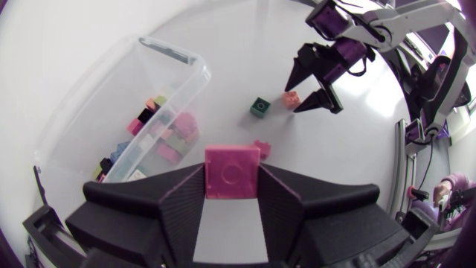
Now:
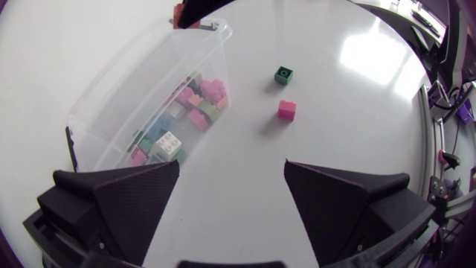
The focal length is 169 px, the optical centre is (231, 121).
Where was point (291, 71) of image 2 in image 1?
[268, 104]
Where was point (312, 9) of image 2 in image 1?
[296, 24]
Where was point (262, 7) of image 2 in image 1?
[244, 16]
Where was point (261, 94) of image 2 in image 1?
[234, 128]
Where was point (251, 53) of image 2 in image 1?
[226, 75]
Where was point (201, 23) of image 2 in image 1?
[175, 51]
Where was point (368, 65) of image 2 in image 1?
[348, 95]
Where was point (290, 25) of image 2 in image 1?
[272, 43]
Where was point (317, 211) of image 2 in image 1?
on the gripper
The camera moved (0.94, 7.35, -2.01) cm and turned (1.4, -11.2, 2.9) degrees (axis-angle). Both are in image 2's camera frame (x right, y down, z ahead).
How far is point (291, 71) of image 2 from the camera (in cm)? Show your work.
Match in image 1: (268, 104)
Lens distortion: too large to triangulate
Estimated depth ≈ 33.8 cm
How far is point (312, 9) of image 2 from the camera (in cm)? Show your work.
Match in image 1: (296, 24)
Lens distortion: too large to triangulate
Estimated depth ≈ 50.5 cm
